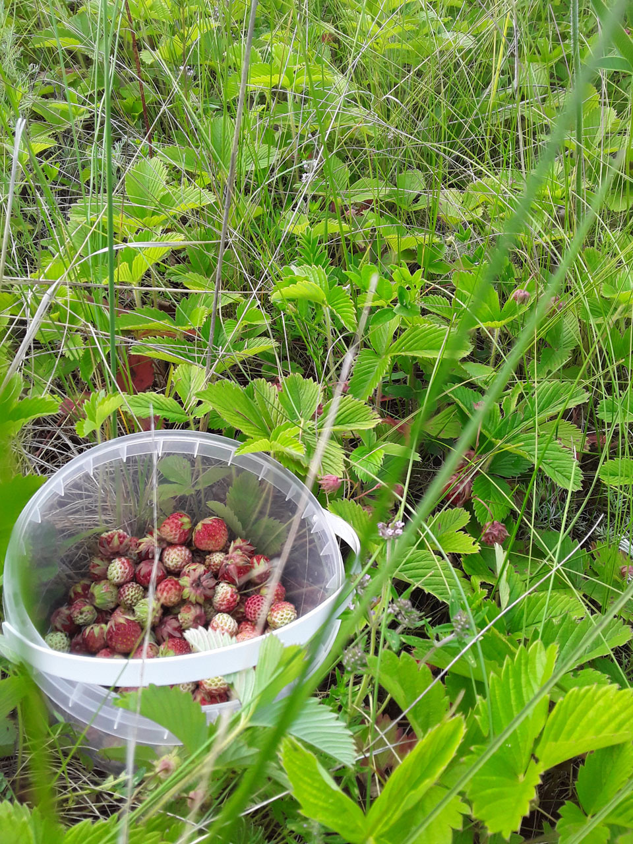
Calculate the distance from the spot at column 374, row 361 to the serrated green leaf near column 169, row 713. 25.0 centimetres.
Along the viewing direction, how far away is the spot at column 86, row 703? 41.2 centimetres.
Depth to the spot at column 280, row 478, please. 49.1 centimetres.
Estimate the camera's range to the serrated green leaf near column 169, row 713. 34.0 centimetres.
